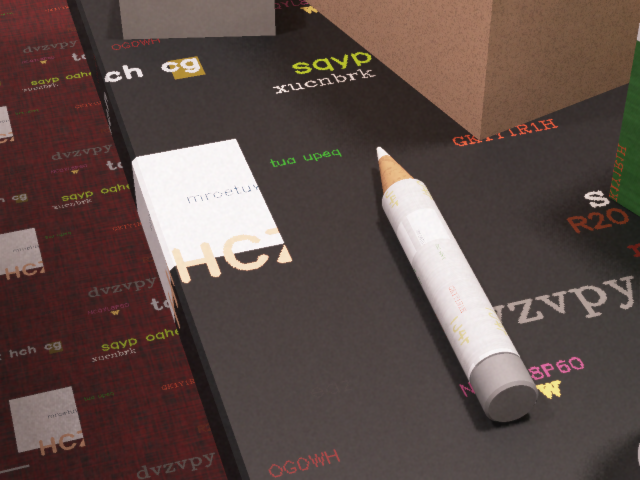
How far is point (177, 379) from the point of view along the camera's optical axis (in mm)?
1360

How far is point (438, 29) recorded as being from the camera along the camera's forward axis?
51.8 cm

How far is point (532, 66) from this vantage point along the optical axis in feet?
1.682

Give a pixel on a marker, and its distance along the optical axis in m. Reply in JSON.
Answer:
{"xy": [456, 296], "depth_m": 0.422}

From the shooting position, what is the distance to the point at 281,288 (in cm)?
45.1

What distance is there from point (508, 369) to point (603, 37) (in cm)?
19.0

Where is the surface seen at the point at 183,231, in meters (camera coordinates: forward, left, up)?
(0.476, 0.051, 0.003)

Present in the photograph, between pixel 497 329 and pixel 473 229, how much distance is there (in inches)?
2.90

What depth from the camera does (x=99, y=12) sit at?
1.974 feet

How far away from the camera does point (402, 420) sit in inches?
15.87

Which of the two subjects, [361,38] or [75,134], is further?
[75,134]

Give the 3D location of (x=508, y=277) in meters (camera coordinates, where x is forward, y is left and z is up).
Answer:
(0.455, -0.067, -0.013)

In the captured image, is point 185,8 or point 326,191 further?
point 185,8

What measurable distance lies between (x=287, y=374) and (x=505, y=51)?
16.5 centimetres

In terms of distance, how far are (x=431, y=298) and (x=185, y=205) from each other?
0.110 m

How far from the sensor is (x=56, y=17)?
194.9 centimetres

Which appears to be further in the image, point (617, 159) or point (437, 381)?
point (617, 159)

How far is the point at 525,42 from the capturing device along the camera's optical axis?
502mm
